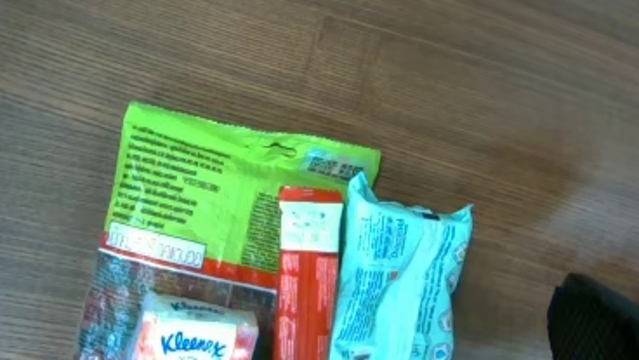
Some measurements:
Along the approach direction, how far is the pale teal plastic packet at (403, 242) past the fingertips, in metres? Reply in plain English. The fingertips would draw even with the pale teal plastic packet at (403, 242) after a forward move of 0.16m.
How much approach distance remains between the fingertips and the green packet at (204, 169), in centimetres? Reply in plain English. In the pointing direction, the distance still to close between the jaws and the green packet at (204, 169) is 17cm.
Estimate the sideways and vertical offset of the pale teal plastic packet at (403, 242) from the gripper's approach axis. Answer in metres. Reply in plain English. The in-plane displacement from the gripper axis to the pale teal plastic packet at (403, 242) amounts to 0.07m to the right and 0.12m down.
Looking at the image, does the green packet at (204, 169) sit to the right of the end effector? no
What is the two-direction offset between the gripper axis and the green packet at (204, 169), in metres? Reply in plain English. The in-plane displacement from the gripper axis to the green packet at (204, 169) amounts to 0.03m to the left and 0.08m down.
